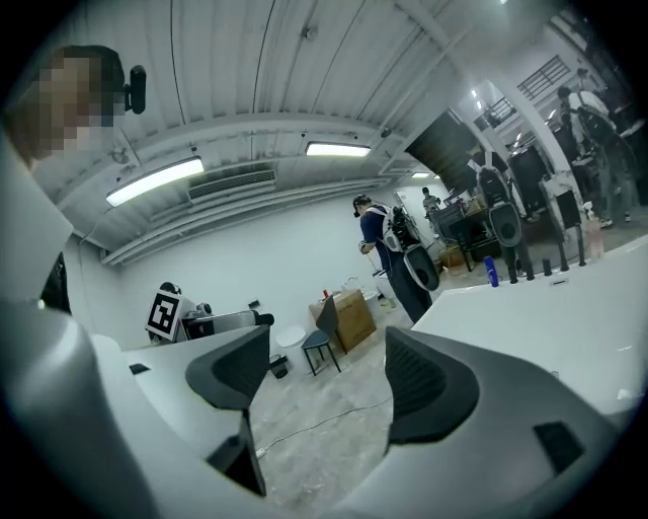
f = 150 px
How much more remote from the camera is the point at (219, 271) than the point at (188, 220) in feet?
=> Roughly 1.3 ft farther from the camera.
The point at (418, 326) and the point at (321, 115): which is further from the camera?
=> The point at (321, 115) is further.
From the camera, how far is the point at (205, 158) in feet?
=> Depth: 4.6 ft.
Which is further into the scene, the point at (286, 199) or the point at (351, 183)?
=> My answer is the point at (351, 183).
distance from the point at (219, 271) to the point at (418, 326) in feet?
=> I'd say 8.4 ft.
